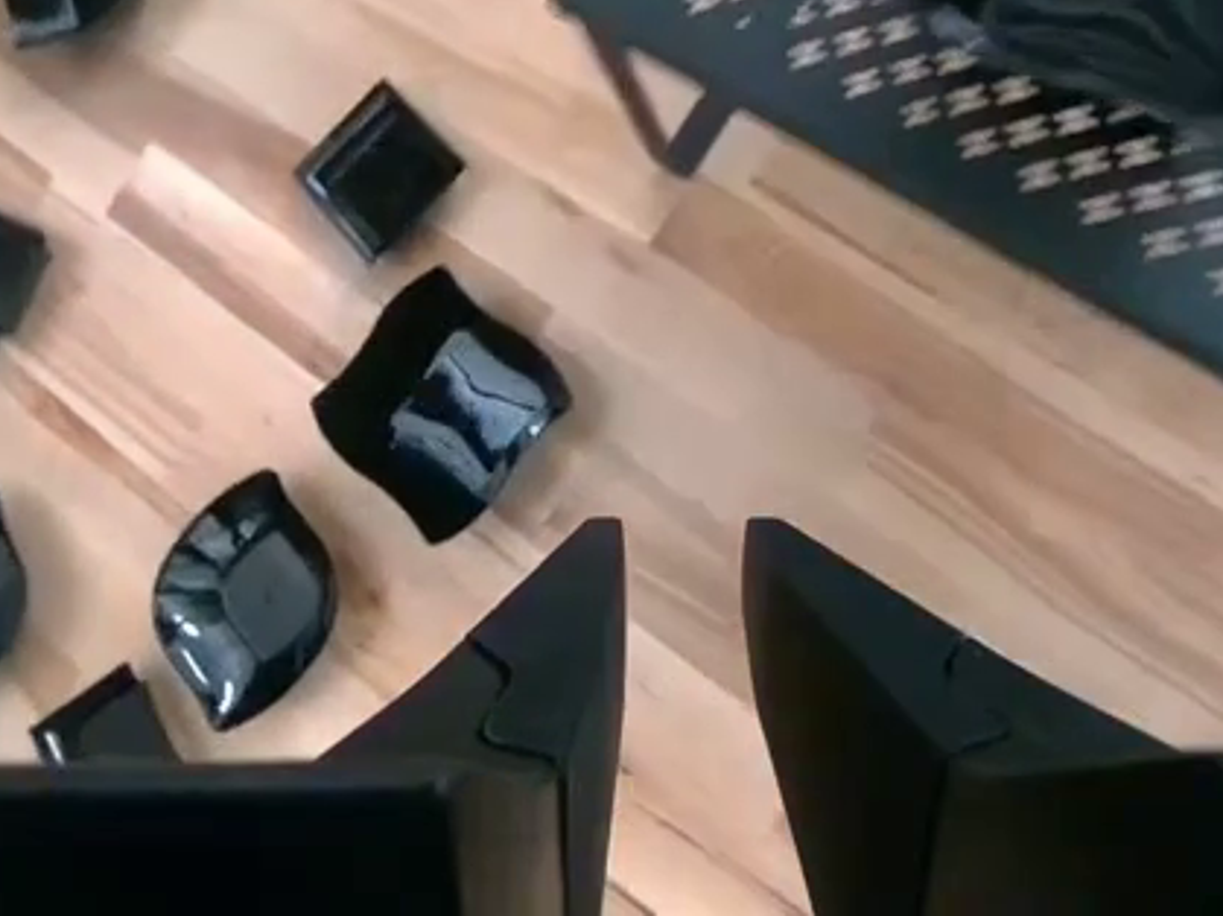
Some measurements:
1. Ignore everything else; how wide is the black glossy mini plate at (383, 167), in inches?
Something like 2.4 in.
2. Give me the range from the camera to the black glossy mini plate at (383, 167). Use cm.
42.7 cm or so.
